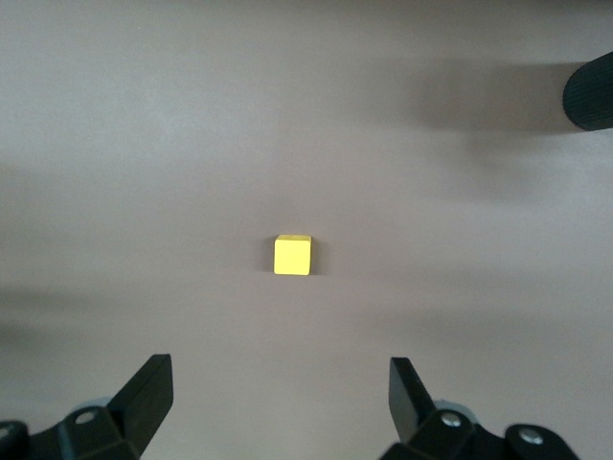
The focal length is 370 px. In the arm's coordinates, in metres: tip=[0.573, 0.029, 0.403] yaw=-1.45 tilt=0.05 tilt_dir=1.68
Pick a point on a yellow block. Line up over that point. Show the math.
Yellow block: pixel (292, 248)
Spot straight below the gripper: (310, 245)
Error right in the image ≈ -0.026 m
Error up in the image ≈ -0.005 m
Image right, in the arm's axes = (cos(yaw), sin(yaw)) = (cos(-1.45), sin(-1.45)) = (0.121, -0.993)
Image up, in the arm's axes = (-sin(yaw), cos(yaw)) = (0.993, 0.121)
Move = error right · image right + error up · image up = -0.026 · (0.121, -0.993) + (-0.005) · (0.993, 0.121) = (-0.008, 0.025) m
New position = tip + move = (0.573, 0.029) + (-0.008, 0.025) = (0.565, 0.054) m
Distance to move = √((-0.008)² + 0.025²) = 0.026 m
Lined up already (within 0.02 m)? 0.026 ≥ 0.02, so no
